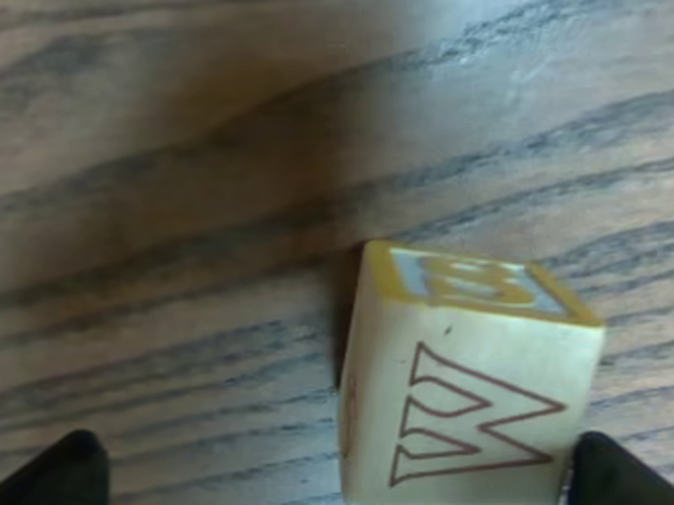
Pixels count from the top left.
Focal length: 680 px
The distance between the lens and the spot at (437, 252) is eleven centimetres.
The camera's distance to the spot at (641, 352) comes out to twelve centimetres.
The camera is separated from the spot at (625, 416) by twelve centimetres.
